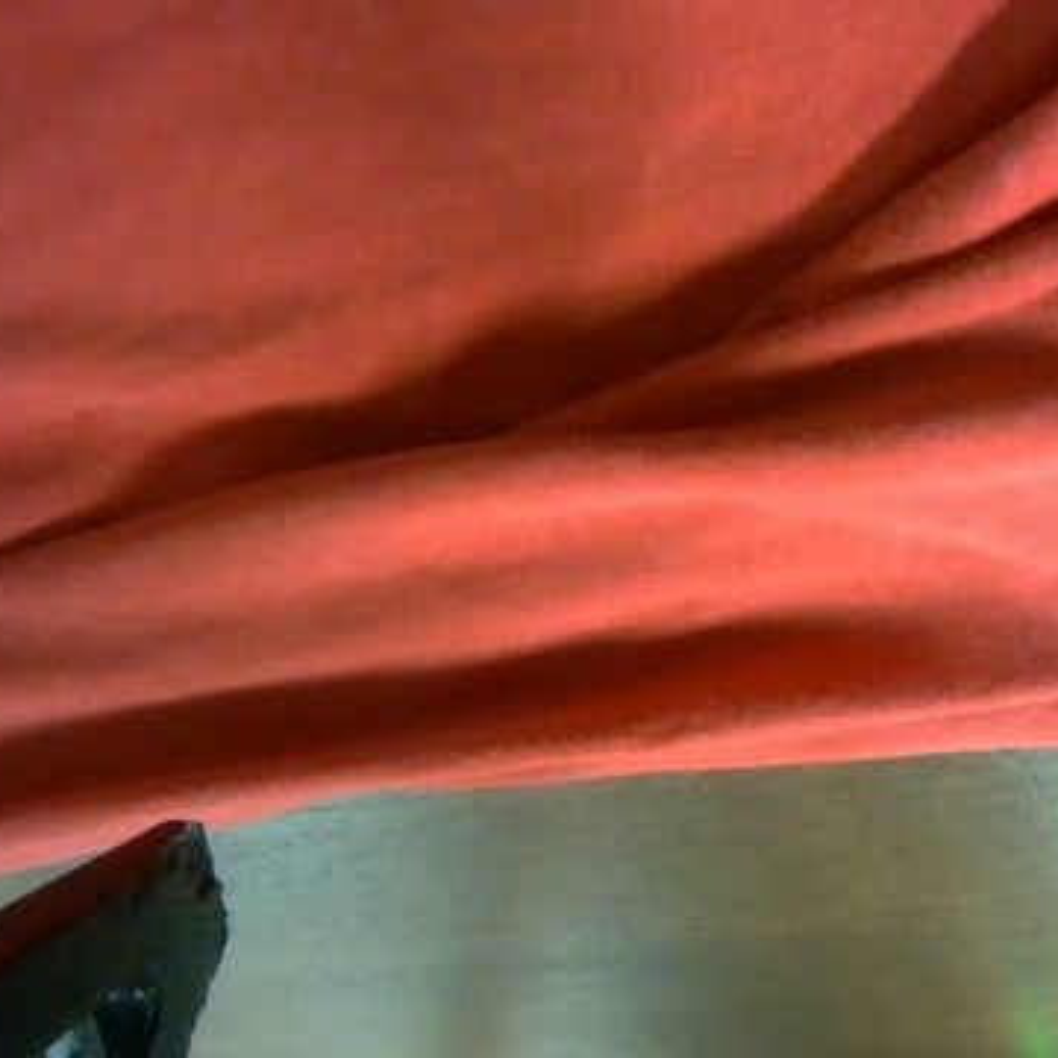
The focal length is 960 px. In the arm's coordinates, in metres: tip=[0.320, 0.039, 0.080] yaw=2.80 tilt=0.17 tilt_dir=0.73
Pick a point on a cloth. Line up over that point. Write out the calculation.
Cloth: pixel (527, 392)
Spot straight below the gripper: (693, 483)
Offset right in the picture ≈ -0.030 m
Offset up in the picture ≈ 0.009 m
Picture right, in the arm's axes = (cos(yaw), sin(yaw)) = (cos(2.80), sin(2.80)) = (-0.942, 0.335)
Picture up, in the arm's axes = (-sin(yaw), cos(yaw)) = (-0.335, -0.942)
Move = offset right × picture right + offset up × picture up = -0.030 × (-0.942, 0.335) + 0.009 × (-0.335, -0.942) = (0.025, -0.019) m
Target = tip + move = (0.320, 0.039) + (0.025, -0.019) = (0.345, 0.020) m
Distance to move = √(0.025² + (-0.019)²) = 0.031 m
Lined up to begin with (within 0.02 m)? 0.031 ≥ 0.02, so no
